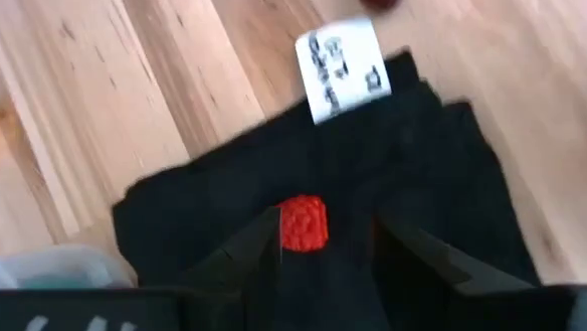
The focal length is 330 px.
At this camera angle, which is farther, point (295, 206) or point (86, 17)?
point (86, 17)

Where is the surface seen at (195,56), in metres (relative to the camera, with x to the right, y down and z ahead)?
(-0.049, -0.054, 0.162)

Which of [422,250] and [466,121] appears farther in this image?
[466,121]

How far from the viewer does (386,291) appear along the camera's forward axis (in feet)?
0.285

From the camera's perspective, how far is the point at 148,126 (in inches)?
6.62

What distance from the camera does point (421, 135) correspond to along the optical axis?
5.16 inches

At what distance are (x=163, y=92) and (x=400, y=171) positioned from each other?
12.2cm

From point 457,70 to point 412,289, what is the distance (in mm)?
102

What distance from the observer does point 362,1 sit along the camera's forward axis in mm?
143

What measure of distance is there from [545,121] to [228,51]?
5.55 inches

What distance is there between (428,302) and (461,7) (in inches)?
4.92

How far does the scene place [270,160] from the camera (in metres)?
0.140

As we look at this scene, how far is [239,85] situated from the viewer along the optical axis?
0.157 m

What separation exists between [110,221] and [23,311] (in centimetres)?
15.5

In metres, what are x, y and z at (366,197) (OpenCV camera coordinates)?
(0.030, 0.013, 0.135)

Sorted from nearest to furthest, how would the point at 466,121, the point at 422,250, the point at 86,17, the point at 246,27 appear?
1. the point at 422,250
2. the point at 466,121
3. the point at 246,27
4. the point at 86,17

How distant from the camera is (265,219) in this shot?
0.094 meters

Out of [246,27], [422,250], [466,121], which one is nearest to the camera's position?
[422,250]

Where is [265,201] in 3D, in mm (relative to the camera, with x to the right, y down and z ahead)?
(-11, 15, 136)

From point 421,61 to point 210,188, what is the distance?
0.104 meters

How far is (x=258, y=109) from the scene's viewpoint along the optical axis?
155 mm

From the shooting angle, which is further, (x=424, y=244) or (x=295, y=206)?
(x=295, y=206)

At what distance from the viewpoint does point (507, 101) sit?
13.1 cm
